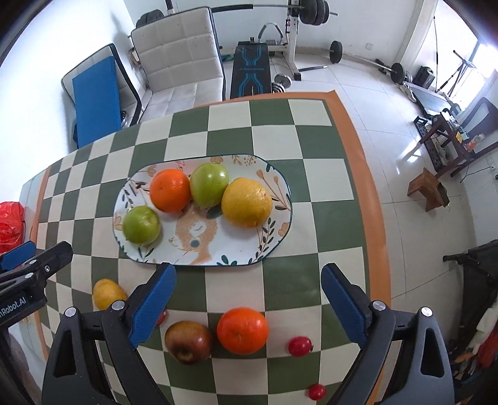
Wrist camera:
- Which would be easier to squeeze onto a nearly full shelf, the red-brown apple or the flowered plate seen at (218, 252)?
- the red-brown apple
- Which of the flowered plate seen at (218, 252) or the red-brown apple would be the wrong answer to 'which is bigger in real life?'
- the red-brown apple
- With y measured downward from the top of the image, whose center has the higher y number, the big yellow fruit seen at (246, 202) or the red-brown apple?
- the red-brown apple
